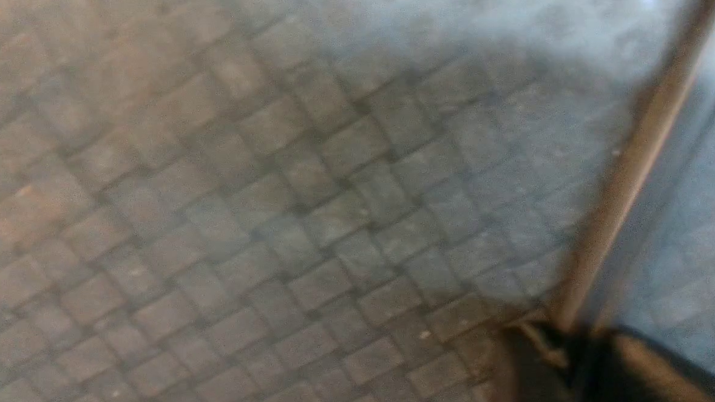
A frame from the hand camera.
**Question:** How far is the chopstick near (x=630, y=164) from me, looking through this camera?
**Answer:** 0.094 m

**Question:** Camera distance of the spot at (x=292, y=29)?
**Answer:** 0.089 m

**Question:** camera to the spot at (x=10, y=64) distance pls
**Answer:** 0.092 m

**Question:** i need the depth for the spot at (x=300, y=384)
**Answer:** 0.106 m

